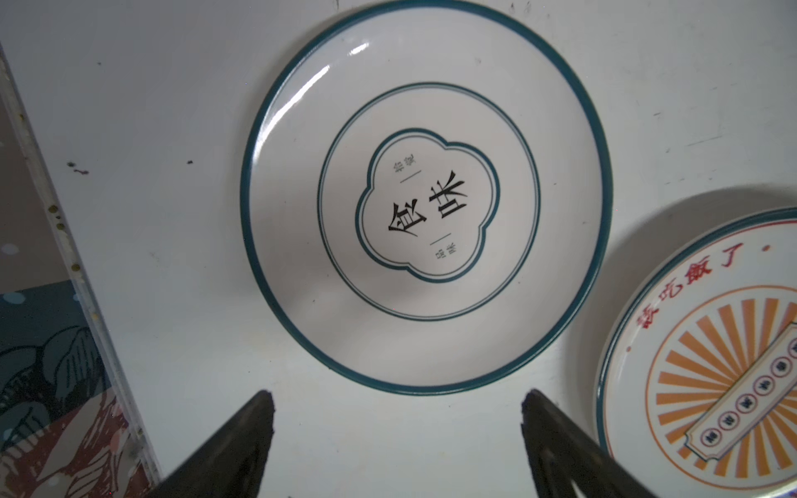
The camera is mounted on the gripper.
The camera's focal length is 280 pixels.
### gripper axis vs the thin-rimmed plate near (427, 198): inside 0.021m? (yes/no)
no

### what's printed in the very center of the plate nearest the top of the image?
black Chinese characters in a scalloped teal outline

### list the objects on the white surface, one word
plates

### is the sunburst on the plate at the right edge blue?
No, the sunburst on that plate is orange.

